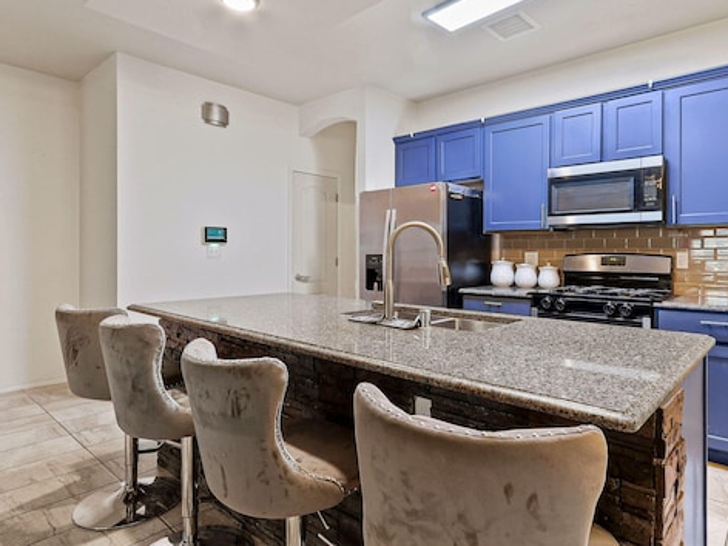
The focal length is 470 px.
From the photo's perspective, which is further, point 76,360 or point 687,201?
point 687,201

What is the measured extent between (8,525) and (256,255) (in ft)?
9.45

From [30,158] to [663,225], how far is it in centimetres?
505

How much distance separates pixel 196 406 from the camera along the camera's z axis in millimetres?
1270

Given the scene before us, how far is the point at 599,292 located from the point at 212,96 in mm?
3718

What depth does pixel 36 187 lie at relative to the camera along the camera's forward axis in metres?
4.29

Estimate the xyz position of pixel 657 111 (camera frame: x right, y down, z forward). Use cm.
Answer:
(194, -106, 291)

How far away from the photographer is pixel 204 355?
1291 mm

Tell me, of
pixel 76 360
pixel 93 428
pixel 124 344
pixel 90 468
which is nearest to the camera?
pixel 124 344

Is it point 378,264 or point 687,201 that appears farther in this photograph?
point 378,264

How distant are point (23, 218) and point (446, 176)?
365 cm

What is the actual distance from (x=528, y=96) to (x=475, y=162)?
738mm

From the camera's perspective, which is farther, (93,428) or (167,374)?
(93,428)

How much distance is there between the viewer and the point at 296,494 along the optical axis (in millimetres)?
1174

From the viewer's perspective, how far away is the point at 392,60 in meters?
3.73

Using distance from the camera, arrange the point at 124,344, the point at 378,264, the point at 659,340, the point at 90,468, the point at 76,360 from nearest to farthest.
the point at 659,340 → the point at 124,344 → the point at 76,360 → the point at 90,468 → the point at 378,264

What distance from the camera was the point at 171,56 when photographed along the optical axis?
387 cm

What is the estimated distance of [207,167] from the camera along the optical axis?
4.38m

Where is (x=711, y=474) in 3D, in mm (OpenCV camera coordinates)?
(1905, 1100, 2443)

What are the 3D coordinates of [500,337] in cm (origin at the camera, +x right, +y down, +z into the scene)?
(45, 21, 149)

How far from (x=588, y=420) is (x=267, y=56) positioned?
337 centimetres

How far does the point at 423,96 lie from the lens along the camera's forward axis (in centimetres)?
457

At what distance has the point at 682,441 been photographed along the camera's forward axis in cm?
113
